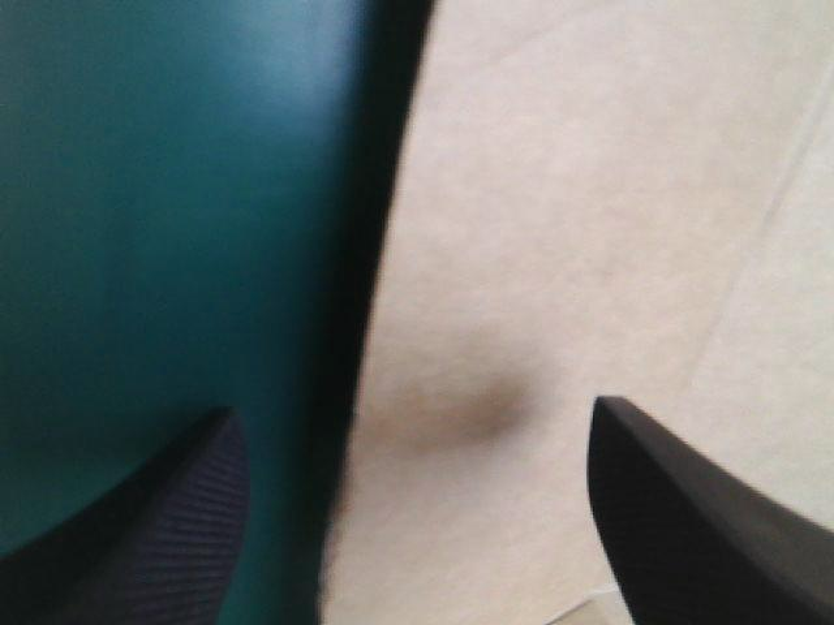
Check whether the end effector's approach axis comes within 2 cm of the board located at (588, 235). (yes/no)
No.

How far must I push the gripper forward so the fingertips line up with the board located at (588, 235)?
2.2 cm.

